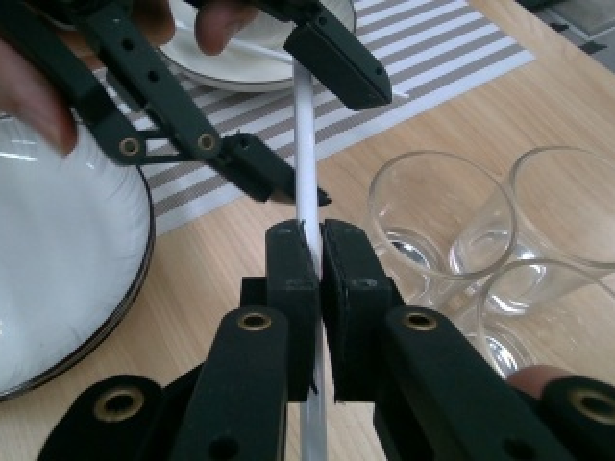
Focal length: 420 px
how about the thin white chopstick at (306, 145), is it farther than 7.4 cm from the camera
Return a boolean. true
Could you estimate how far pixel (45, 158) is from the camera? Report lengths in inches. That's 10.5 in.
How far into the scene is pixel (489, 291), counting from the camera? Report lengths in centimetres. I'd estimate 18.9 cm.
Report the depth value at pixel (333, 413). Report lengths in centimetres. Roughly 23.5 cm from the viewpoint.
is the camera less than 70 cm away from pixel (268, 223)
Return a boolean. true
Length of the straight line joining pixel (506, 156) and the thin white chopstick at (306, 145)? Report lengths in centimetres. Somewhere around 26.9 cm.
